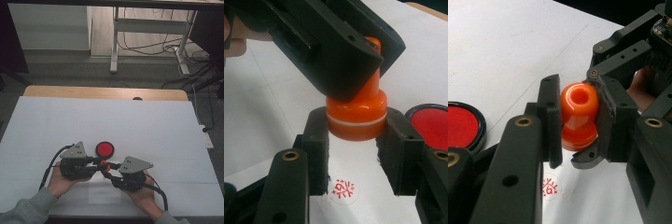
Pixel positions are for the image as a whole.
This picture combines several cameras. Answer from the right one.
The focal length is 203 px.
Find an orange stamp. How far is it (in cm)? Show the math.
Pixel: (580, 115)
Endpoints: (580, 82), (580, 150)
Size in the image = 150 − 82 = 68 px
Actual size ≈ 3.6 cm
Distance = focal length × actual size ÷ size in the image = 203 × 3.6 ÷ 68 = 10.7 cm
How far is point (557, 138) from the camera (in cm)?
8.6
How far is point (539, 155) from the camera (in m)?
0.07
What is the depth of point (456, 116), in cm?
19.2
